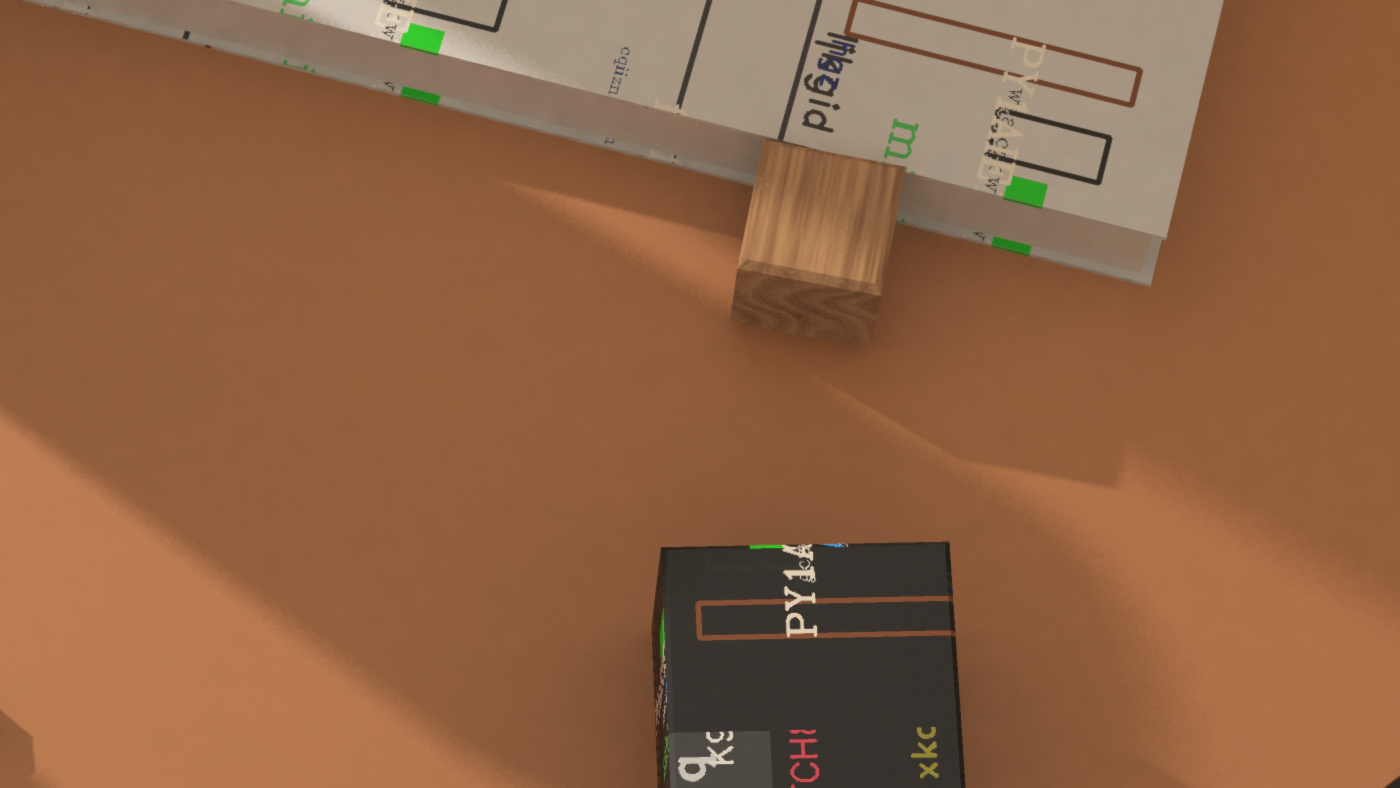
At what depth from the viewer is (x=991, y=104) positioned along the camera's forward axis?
29.83 inches

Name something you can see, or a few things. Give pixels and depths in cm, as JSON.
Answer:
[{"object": "block", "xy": [817, 244], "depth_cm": 74.2}]

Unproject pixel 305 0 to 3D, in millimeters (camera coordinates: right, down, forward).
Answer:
(-63, -62, 759)

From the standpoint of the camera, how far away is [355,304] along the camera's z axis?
2.490 feet

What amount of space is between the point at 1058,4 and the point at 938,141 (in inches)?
1.25

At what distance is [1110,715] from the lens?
0.738 meters

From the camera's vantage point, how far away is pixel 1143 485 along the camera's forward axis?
0.753 meters

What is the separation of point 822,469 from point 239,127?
110 mm

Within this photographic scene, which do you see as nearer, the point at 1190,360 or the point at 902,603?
the point at 902,603

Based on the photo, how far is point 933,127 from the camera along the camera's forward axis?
755 mm

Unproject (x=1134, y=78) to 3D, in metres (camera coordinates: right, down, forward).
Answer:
(0.069, -0.050, 0.761)

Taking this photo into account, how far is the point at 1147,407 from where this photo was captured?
75.9cm

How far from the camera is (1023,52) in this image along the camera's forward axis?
2.498 ft

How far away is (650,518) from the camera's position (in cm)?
74.7

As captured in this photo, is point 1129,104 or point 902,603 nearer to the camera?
point 902,603

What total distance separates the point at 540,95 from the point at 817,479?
76 mm

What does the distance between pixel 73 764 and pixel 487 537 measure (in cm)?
7.3
